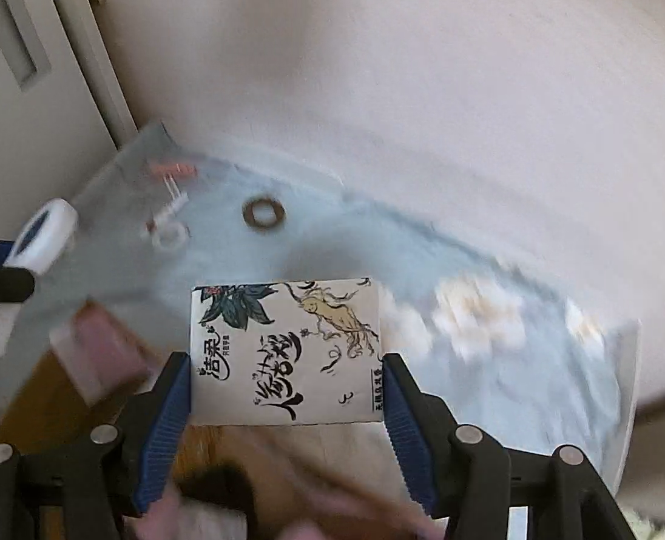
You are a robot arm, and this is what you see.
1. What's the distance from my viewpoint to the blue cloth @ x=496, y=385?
The depth at the blue cloth @ x=496, y=385 is 31.1 cm.
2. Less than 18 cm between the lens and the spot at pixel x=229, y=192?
nope
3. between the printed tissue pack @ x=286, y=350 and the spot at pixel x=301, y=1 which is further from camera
Between the spot at pixel x=301, y=1 and the printed tissue pack @ x=286, y=350, the one that lies farther from the camera is the spot at pixel x=301, y=1.
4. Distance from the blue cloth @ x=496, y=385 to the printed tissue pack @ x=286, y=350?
The real-world distance between the printed tissue pack @ x=286, y=350 and the blue cloth @ x=496, y=385 is approximately 27.5 cm.
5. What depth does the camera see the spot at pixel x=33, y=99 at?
The camera sees the spot at pixel x=33, y=99 at a depth of 28.2 cm.
